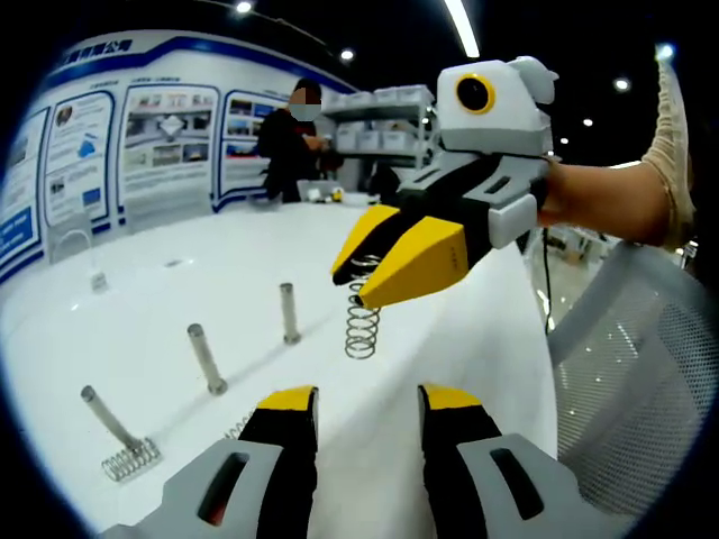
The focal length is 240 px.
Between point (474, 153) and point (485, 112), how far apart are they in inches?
1.37

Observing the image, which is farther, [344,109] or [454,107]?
[344,109]

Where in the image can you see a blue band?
[106, 62]

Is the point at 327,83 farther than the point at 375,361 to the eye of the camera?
Yes

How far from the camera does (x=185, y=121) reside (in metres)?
1.274

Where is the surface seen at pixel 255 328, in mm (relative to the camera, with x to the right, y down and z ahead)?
(-111, 55, 224)

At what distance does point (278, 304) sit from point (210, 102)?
231.5cm

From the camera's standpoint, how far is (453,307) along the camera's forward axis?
0.977ft

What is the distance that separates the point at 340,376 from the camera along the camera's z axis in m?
0.179

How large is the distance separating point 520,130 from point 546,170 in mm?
27

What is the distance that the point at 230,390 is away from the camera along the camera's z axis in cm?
14.7

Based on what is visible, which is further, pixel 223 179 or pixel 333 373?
pixel 223 179

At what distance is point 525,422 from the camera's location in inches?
4.99

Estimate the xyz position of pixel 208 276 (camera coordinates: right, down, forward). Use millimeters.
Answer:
(-247, 2, 323)

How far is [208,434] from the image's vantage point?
107mm

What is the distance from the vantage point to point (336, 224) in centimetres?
75.4

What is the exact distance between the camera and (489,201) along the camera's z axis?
93 mm

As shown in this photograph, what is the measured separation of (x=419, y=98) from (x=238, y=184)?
2.017m
